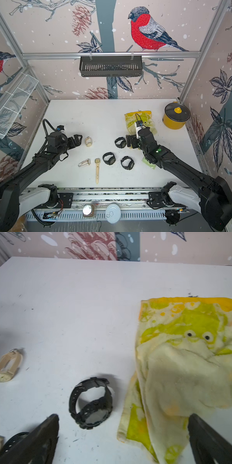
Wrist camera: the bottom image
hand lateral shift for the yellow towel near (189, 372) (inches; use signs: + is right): +4.6
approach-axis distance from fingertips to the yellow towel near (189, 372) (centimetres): 12.9
